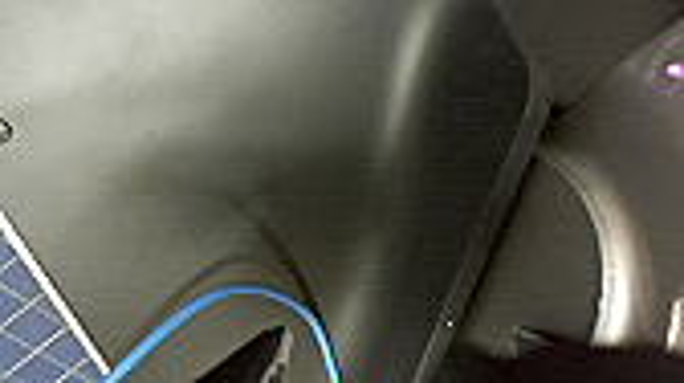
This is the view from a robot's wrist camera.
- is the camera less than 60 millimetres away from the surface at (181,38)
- No.
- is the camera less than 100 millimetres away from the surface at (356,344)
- No.
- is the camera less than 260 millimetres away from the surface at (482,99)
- Yes.
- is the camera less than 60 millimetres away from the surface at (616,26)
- No.
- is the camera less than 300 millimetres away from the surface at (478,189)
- Yes.
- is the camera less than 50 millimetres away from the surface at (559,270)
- No.
